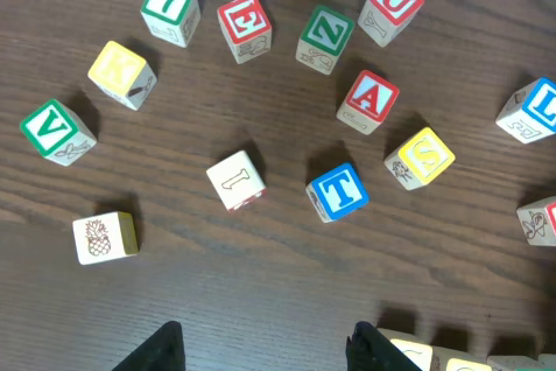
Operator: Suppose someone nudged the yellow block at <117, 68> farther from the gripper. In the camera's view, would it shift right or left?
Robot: left
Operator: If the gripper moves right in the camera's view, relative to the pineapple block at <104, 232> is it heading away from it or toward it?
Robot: away from it
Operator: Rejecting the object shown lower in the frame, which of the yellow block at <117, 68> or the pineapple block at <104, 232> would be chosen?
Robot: the yellow block
